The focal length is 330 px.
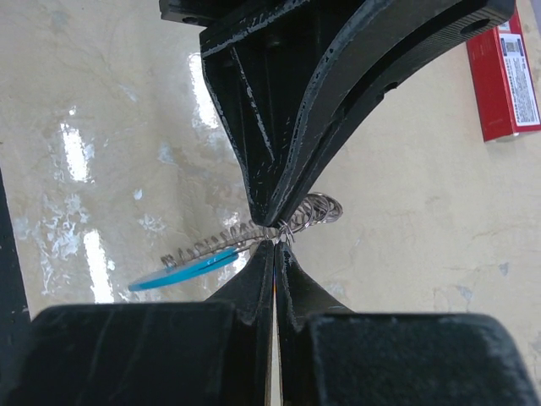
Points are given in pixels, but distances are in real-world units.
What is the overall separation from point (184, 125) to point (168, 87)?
0.042m

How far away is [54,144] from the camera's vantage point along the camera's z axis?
0.999ft

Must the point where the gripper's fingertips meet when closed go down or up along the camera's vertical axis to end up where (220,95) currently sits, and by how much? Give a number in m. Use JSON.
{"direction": "up", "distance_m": 0.067}

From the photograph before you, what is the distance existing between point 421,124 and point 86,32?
38.6cm

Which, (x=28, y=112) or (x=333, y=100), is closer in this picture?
(x=333, y=100)

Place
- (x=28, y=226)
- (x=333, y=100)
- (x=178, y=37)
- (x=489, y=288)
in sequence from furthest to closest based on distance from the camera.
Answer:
1. (x=489, y=288)
2. (x=178, y=37)
3. (x=28, y=226)
4. (x=333, y=100)

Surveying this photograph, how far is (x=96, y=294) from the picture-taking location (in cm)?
30.2

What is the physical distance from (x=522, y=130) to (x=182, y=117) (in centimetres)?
40.5

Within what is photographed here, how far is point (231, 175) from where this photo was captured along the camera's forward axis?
34.6 cm

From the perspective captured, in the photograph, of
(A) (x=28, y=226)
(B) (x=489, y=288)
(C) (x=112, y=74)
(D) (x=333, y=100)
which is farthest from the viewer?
(B) (x=489, y=288)

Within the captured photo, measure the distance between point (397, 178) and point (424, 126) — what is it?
8.2cm

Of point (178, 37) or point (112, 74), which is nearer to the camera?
point (112, 74)

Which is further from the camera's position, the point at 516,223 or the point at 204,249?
the point at 516,223

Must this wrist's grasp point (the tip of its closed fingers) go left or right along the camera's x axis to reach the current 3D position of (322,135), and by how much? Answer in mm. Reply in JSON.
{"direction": "right", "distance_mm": 19}

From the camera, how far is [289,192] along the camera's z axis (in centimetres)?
14.4

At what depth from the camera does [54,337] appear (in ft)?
0.105

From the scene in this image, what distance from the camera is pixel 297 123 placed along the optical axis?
11.6cm

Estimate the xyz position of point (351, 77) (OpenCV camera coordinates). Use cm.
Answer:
(2.3, -4.1, 10.3)

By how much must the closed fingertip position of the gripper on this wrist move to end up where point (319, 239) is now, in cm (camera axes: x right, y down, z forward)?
(4.7, 1.7, 21.4)

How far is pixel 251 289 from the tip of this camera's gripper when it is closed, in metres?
0.060

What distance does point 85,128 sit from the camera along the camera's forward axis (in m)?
0.313

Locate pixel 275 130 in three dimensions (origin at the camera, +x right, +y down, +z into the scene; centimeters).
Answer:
(-0.1, -3.1, 13.4)

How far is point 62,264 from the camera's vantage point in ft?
0.973

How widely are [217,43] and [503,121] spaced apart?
0.422m

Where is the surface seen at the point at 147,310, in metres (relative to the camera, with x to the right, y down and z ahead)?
(-0.013, 0.011, 0.034)

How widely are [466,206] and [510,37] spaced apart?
22.1 cm

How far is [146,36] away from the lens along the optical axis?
33.7 cm
